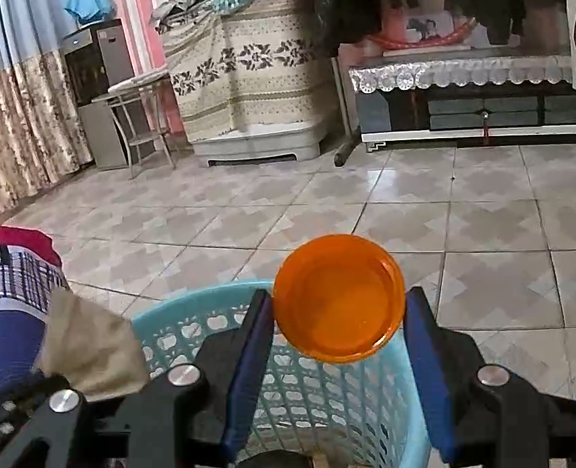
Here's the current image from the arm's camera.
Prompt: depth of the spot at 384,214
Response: 137.8 cm

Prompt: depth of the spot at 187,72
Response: 195.7 cm

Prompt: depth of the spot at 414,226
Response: 126.9 cm

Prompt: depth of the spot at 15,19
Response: 213.3 cm

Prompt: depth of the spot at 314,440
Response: 38.4 cm

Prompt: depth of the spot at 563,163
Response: 136.5 cm

